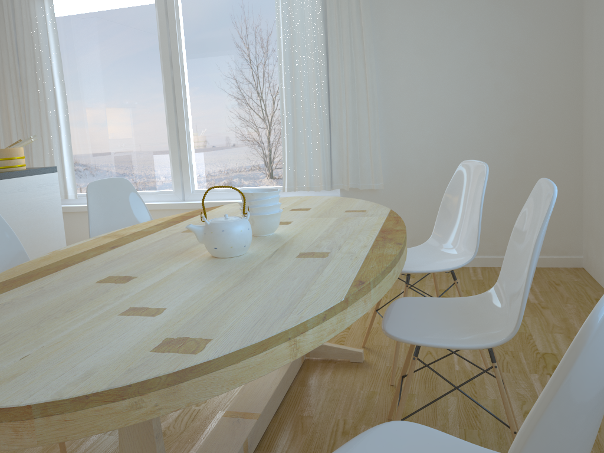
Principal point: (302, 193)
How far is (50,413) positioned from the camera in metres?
0.75

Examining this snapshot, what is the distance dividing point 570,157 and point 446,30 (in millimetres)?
1231

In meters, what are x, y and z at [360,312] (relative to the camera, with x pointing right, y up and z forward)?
(0.13, -0.27, 1.18)

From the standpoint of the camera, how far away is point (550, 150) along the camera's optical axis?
11.9 ft

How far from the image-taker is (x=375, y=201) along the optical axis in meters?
3.98

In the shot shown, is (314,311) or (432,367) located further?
(432,367)

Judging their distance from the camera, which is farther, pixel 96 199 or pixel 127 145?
pixel 127 145

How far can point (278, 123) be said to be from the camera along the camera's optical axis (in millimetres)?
4181

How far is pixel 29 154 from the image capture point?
4556 millimetres

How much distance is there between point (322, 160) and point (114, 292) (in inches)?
108

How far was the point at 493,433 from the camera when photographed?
1.81 m

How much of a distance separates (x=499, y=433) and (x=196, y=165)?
10.6 feet

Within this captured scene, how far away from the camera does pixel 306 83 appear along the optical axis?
389cm

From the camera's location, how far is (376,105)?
3.82 metres

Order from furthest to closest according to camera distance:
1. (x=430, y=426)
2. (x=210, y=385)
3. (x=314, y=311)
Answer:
(x=430, y=426), (x=314, y=311), (x=210, y=385)

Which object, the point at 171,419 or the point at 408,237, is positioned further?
the point at 408,237

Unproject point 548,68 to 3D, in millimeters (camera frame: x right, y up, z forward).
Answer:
(1683, 851, 3558)

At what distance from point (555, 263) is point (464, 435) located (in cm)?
229

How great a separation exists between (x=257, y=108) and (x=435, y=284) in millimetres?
2245

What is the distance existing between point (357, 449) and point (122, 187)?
213 cm

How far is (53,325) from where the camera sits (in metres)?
1.06

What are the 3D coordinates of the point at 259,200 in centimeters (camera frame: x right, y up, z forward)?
(-14, -2, 177)

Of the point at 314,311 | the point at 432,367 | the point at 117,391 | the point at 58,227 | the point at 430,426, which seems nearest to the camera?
the point at 117,391
